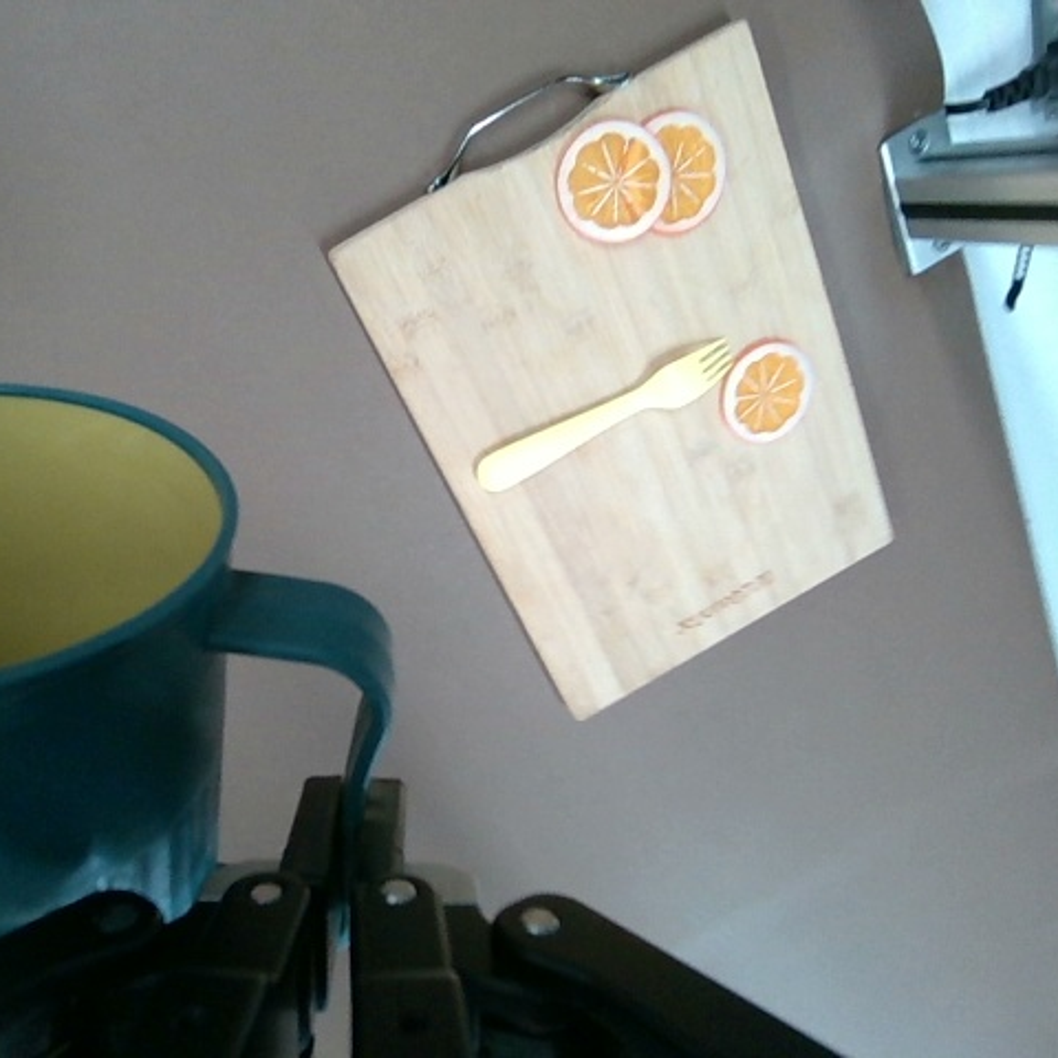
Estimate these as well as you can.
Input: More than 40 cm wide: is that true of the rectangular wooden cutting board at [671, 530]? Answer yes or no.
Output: No.
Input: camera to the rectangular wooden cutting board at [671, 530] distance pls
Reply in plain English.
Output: Looking through the camera, the rectangular wooden cutting board at [671, 530] is about 51.5 cm away.
